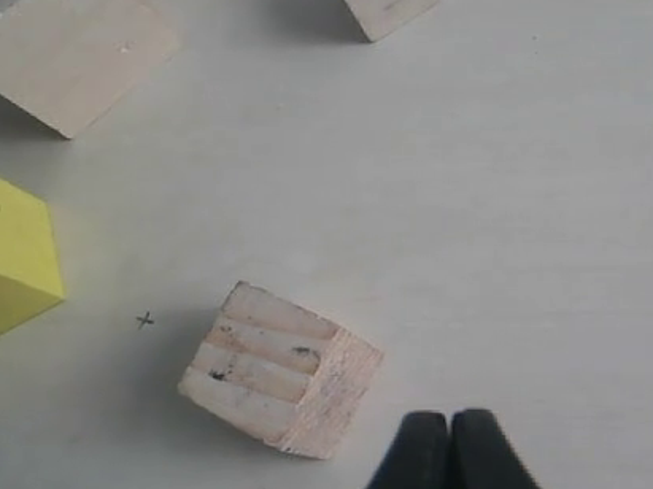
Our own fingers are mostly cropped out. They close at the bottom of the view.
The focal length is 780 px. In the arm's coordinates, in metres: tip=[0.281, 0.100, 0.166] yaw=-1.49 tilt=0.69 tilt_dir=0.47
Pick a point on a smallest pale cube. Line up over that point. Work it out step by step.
Smallest pale cube: at (277, 370)
Where the gripper would land: (581, 476)
Offset right in the picture ≈ -0.105 m
Offset up in the picture ≈ 0.036 m
Picture right, in the arm's axes = (cos(yaw), sin(yaw)) = (cos(-1.49), sin(-1.49)) = (0.081, -0.997)
Picture up, in the arm's axes = (-sin(yaw), cos(yaw)) = (0.997, 0.081)
Move = offset right × picture right + offset up × picture up = -0.105 × (0.081, -0.997) + 0.036 × (0.997, 0.081) = (0.027, 0.108) m
Target = tip + move = (0.281, 0.100) + (0.027, 0.108) = (0.308, 0.208) m
Distance to move = √(0.027² + 0.108²) = 0.111 m
Lined up already (within 0.02 m)? 0.111 ≥ 0.02, so no
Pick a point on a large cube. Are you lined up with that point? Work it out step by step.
Large cube: at (37, 13)
Where the gripper would land: (581, 476)
Offset right in the picture ≈ -0.234 m
Offset up in the picture ≈ 0.201 m
Picture right, in the arm's axes = (cos(yaw), sin(yaw)) = (cos(-1.49), sin(-1.49)) = (0.081, -0.997)
Picture up, in the arm's axes = (-sin(yaw), cos(yaw)) = (0.997, 0.081)
Move = offset right × picture right + offset up × picture up = -0.234 × (0.081, -0.997) + 0.201 × (0.997, 0.081) = (0.181, 0.250) m
Target = tip + move = (0.281, 0.100) + (0.181, 0.250) = (0.462, 0.350) m
Distance to move = √(0.181² + 0.250²) = 0.309 m
Lined up (within 0.02 m)? 0.309 ≥ 0.02, so no
